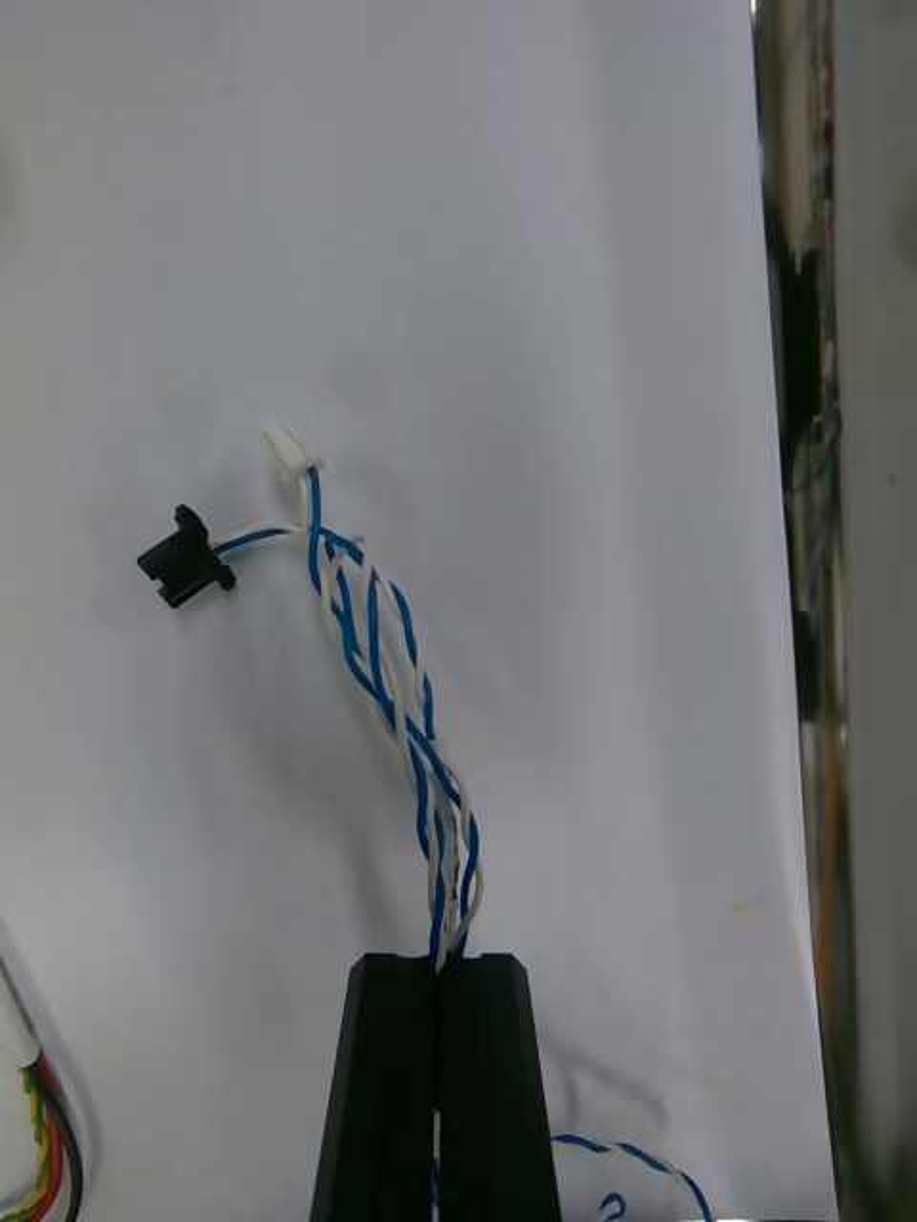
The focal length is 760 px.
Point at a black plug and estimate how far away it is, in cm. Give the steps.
Pixel: (186, 558)
Edges: (157, 582), (210, 544)
Span in the image = √((210 - 157)² + (582 - 544)²) = 65 px
Physical span ≈ 1.0 cm
Depth = focal length × physical span / span in the image = 760 × 1.0 / 65 = 11.7 cm
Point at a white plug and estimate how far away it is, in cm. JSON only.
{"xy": [287, 453], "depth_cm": 11.1}
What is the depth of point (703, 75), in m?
0.10
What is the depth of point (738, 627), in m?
0.12
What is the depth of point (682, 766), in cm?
12.6
